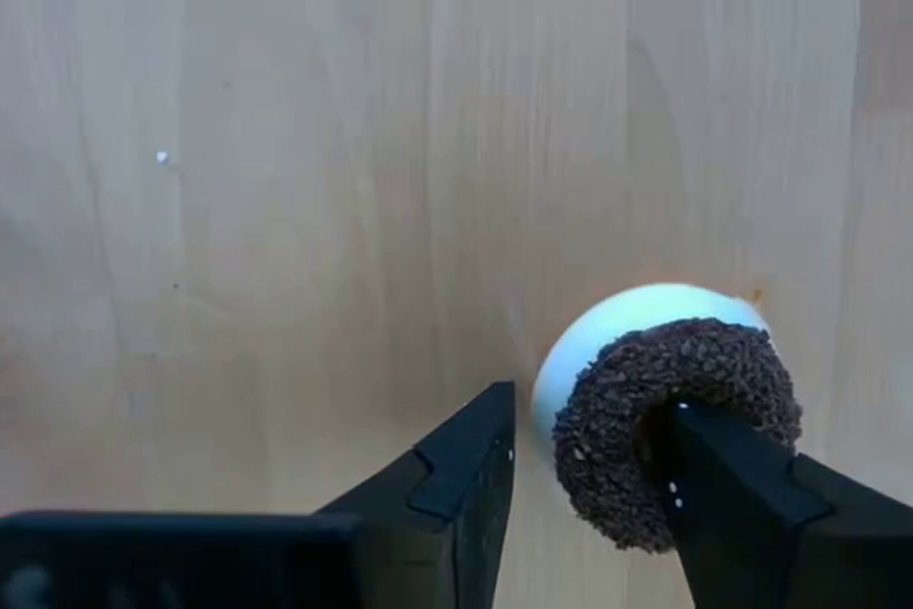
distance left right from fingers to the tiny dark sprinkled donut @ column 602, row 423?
Right 0.004 metres.
